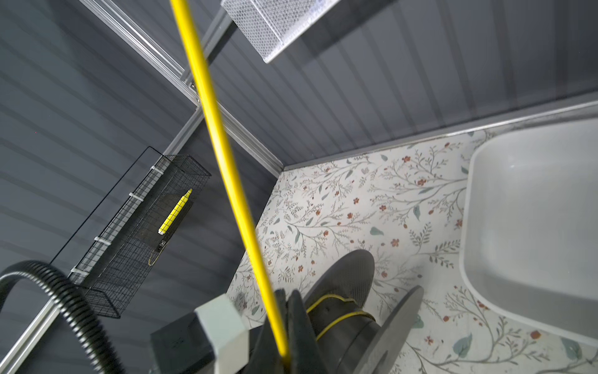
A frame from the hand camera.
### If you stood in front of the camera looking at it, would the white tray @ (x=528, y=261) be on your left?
Yes

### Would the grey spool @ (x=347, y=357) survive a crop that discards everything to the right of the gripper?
No

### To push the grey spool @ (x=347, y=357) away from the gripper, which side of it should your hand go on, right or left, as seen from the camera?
Left

